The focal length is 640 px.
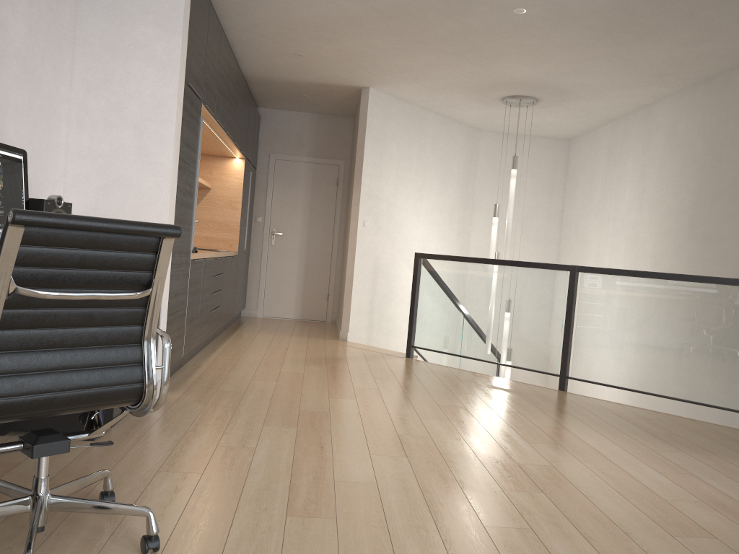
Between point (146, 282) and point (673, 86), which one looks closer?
point (146, 282)

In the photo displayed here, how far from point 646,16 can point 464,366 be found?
12.6 ft

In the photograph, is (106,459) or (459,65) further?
(459,65)

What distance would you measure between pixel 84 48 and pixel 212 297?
2.44 metres

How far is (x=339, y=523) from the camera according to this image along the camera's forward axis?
2.26 metres

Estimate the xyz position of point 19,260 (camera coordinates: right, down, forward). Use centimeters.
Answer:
(-87, -4, 159)

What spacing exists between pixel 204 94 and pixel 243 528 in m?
3.25

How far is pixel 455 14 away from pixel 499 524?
3533 mm

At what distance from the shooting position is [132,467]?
8.63ft

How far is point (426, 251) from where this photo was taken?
7.79 metres

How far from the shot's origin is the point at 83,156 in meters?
3.67

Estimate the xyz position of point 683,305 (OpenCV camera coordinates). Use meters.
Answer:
(2.23, 0.20, 4.54)

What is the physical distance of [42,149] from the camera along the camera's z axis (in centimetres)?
336

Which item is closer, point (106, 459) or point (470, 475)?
point (106, 459)

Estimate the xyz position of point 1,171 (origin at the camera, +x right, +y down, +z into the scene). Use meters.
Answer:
(-1.53, -0.44, 2.65)

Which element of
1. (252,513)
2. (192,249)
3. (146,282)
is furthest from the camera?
(192,249)

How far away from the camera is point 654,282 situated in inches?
184

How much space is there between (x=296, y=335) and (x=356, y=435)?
146 inches

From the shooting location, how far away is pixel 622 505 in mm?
2675

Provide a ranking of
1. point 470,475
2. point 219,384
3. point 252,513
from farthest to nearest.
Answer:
point 219,384 > point 470,475 > point 252,513

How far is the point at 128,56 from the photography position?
3668mm

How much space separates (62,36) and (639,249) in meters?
5.41

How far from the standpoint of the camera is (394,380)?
4.92 metres
